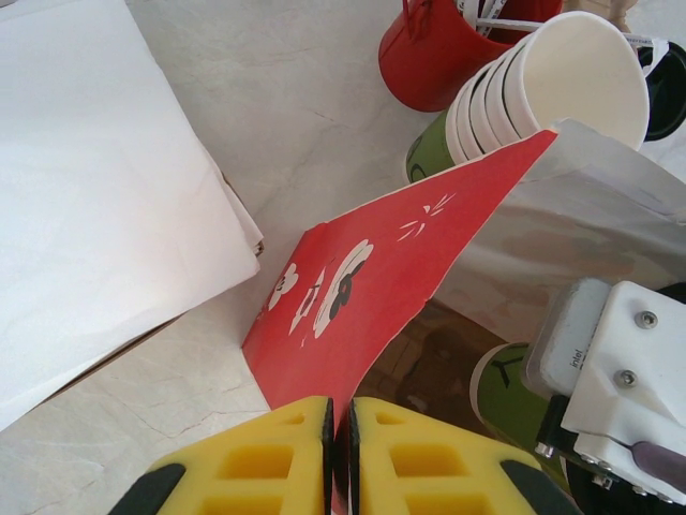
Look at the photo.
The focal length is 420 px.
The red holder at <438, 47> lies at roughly 30 centimetres from the camera.
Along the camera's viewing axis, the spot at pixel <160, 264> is 26 centimetres out.
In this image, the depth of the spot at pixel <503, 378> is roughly 24 centimetres.
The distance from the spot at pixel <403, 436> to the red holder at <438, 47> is 30 centimetres.
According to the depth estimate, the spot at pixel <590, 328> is 13 centimetres from the camera.
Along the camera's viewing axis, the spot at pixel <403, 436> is 7 centimetres out.
